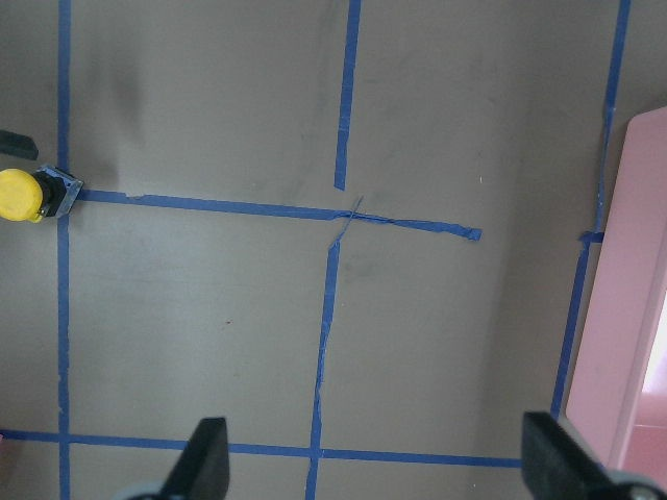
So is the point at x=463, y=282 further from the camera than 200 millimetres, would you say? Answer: Yes
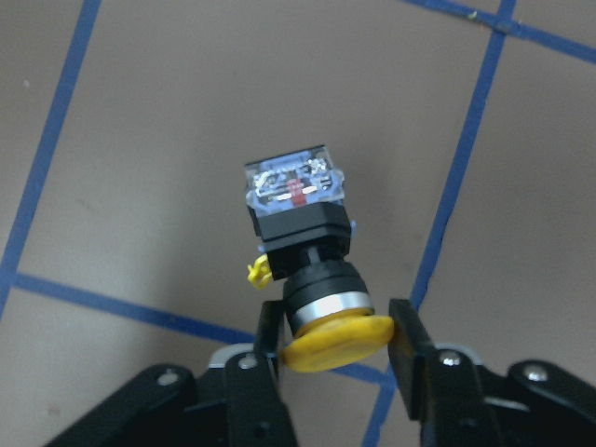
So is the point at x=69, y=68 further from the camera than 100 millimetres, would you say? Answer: Yes
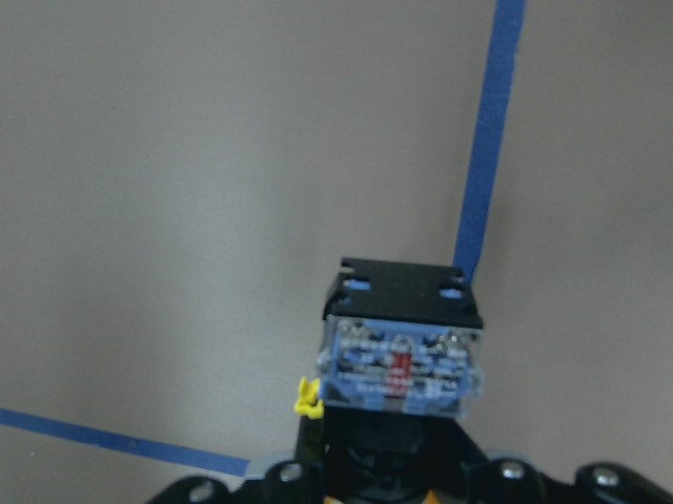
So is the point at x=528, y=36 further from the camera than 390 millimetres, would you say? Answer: No
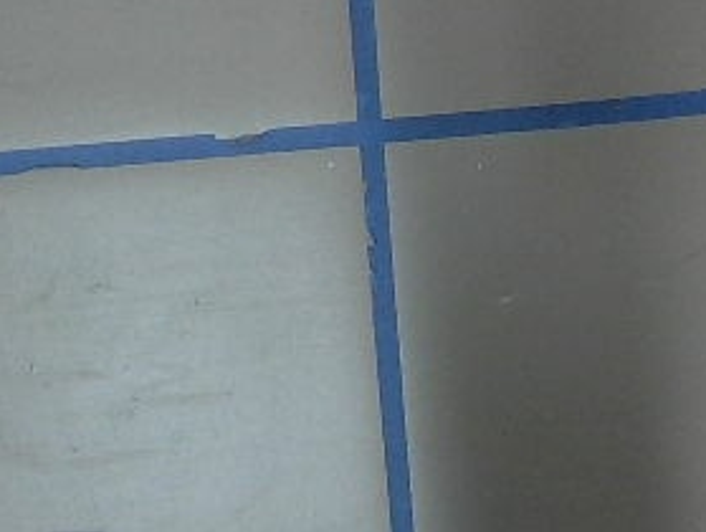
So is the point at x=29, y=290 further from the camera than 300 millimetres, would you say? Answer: Yes
